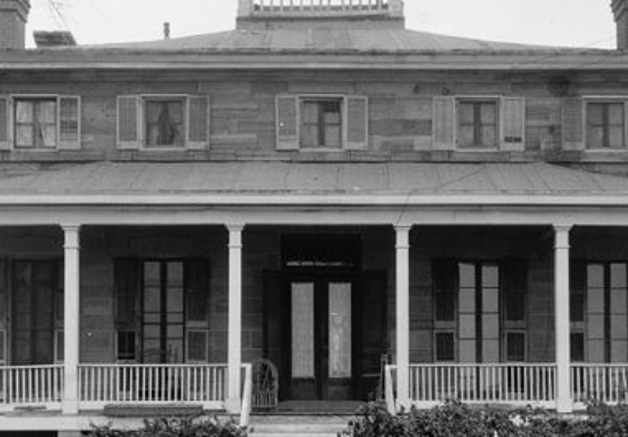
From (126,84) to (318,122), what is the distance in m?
3.49

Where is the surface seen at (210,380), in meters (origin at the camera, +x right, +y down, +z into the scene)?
(-1.65, 2.57, 21.00)

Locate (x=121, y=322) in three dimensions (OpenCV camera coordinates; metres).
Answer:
(-3.35, 1.80, 22.85)

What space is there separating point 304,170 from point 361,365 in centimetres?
352

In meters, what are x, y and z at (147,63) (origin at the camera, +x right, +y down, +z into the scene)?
(-2.89, -2.69, 22.82)

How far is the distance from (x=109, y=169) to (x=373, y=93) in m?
4.82

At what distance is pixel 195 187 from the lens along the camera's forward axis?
20996mm

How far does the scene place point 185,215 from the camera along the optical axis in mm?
20456

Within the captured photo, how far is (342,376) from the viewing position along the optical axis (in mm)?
22968

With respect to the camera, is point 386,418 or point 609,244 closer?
point 386,418

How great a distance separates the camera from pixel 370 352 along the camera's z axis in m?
22.9

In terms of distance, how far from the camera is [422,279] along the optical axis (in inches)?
898

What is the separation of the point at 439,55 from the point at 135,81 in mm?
5370

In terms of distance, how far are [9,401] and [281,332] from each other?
16.1 feet

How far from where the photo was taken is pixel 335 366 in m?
23.0

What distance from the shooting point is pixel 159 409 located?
67.0 feet

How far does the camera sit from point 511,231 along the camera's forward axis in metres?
22.8

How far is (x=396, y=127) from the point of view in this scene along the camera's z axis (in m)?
23.2

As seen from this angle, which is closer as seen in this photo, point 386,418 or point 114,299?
point 386,418

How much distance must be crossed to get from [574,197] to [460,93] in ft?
12.6
